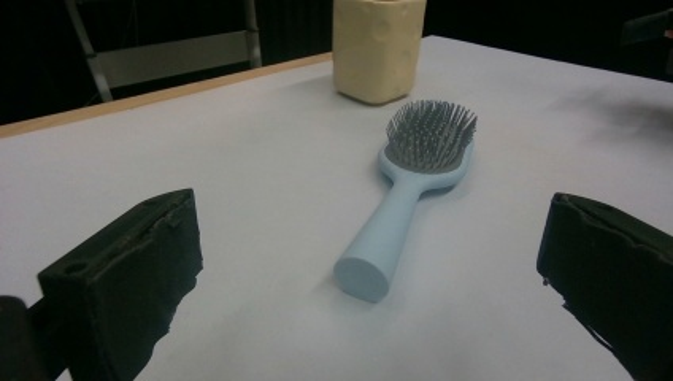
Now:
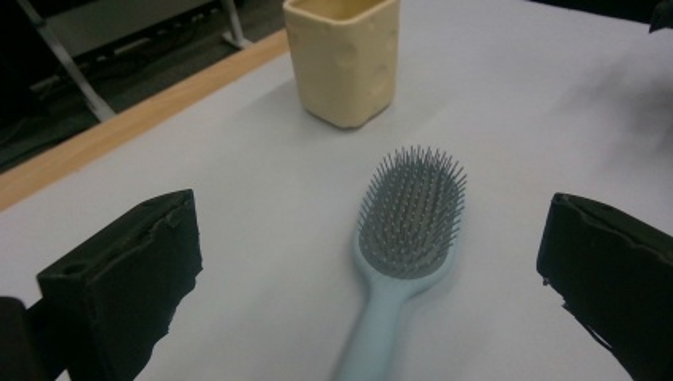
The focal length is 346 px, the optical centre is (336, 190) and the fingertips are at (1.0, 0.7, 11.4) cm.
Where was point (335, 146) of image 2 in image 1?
[362, 114]
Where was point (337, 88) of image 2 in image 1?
[370, 61]
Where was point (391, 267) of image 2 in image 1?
[412, 164]
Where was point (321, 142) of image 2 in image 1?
[349, 111]
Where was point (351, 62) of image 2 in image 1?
[384, 37]
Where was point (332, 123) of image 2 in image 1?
[360, 99]
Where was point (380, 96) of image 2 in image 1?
[402, 80]
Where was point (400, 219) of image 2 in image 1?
[421, 137]
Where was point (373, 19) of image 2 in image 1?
[406, 7]
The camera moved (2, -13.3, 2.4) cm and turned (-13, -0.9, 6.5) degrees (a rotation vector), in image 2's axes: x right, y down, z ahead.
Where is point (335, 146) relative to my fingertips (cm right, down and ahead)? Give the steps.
In image 1: (362, 114)
Lens distortion: small
Corrected for the turn = (362, 114) rotated by (13, 0.9, -6.5) degrees = (356, 23)
Parallax in y = 23 - 146 = -123 px
Pixels from centre = 23 - 190 = -167 px
Depth = (focal length * move down - pixels from centre * move ahead) / parallax = (346 * (-13.3) - (-167) * 2.4) / (-123) = (-4601.8 - (-400.8)) / (-123) = -4201 / (-123) = 34.2 cm
Right of the camera = (x - centre x) * depth / focal length = (335 - 336) * 34.2 / 346 = -0.1 cm
Down from the camera = (y - centre y) * depth / focal length = (146 - 190) * 34.2 / 346 = -4.3 cm
From the fingertips = (right, down, depth) - fingertips = (-0.1, -4.3, 34.2) - (1.0, 0.7, 11.4) = (-1.1, -5.0, 22.8) cm
Would the fingertips close on that exact spot? no
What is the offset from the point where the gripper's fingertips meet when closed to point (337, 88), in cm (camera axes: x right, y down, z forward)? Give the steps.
In image 1: (370, 61)
Lens distortion: small
Corrected for the turn = (370, 61) rotated by (13, 0.9, -6.5) degrees = (359, -43)
Parallax in y = -43 - 88 = -131 px
Pixels from centre = -43 - 190 = -233 px
Depth = (focal length * move down - pixels from centre * move ahead) / parallax = (346 * (-13.3) - (-233) * 2.4) / (-131) = (-4601.8 - (-559.2)) / (-131) = -4042.6 / (-131) = 30.9 cm
Right of the camera = (x - centre x) * depth / focal length = (337 - 336) * 30.9 / 346 = 0.1 cm
Down from the camera = (y - centre y) * depth / focal length = (88 - 190) * 30.9 / 346 = -9.1 cm
From the fingertips = (right, down, depth) - fingertips = (0.1, -9.1, 30.9) - (1.0, 0.7, 11.4) = (-0.9, -9.8, 19.5) cm
Would the fingertips close on that exact spot? no
